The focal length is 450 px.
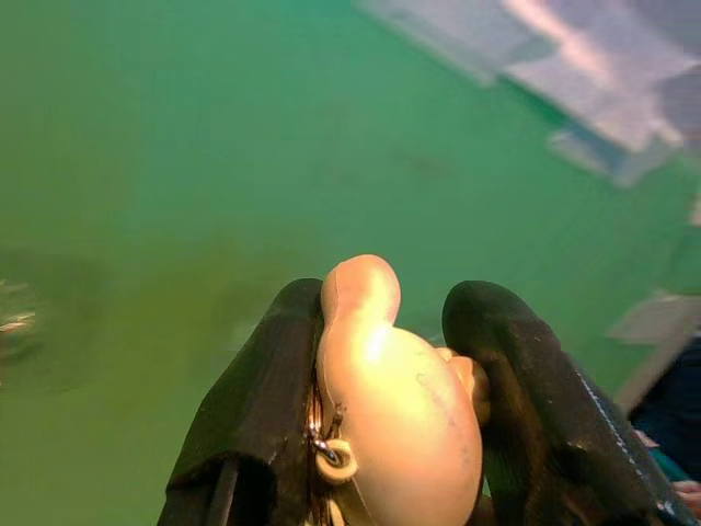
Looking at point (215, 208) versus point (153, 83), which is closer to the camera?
point (153, 83)

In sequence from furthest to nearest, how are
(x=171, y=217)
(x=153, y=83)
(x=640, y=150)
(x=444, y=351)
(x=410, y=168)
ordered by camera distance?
1. (x=640, y=150)
2. (x=410, y=168)
3. (x=171, y=217)
4. (x=153, y=83)
5. (x=444, y=351)

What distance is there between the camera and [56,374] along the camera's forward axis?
0.531 feet

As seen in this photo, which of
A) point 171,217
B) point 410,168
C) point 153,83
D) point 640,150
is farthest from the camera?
point 640,150

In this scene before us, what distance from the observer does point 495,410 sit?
7.0 cm

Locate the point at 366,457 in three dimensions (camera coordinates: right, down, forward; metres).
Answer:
(0.002, 0.026, 0.060)

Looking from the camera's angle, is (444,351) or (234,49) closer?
(444,351)

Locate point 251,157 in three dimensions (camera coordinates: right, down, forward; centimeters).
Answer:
(-3.6, -3.7, 15.3)

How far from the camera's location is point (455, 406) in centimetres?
6.4

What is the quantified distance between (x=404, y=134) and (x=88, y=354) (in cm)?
14.5

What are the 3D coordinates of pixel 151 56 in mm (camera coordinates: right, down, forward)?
(-58, -59, 127)

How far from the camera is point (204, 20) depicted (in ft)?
0.42

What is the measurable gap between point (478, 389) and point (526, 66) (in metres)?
0.16

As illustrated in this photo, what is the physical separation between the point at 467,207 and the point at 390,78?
0.07m

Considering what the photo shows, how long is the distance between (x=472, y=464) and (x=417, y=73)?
0.14 meters

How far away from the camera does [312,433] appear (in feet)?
0.20

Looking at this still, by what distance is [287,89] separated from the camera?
14.7cm

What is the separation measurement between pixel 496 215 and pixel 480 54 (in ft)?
0.25

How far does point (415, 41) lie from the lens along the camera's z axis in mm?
156

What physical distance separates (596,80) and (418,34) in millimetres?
98

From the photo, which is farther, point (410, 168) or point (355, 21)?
point (410, 168)

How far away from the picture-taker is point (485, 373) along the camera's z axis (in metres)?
0.07

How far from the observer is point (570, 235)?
0.812 ft
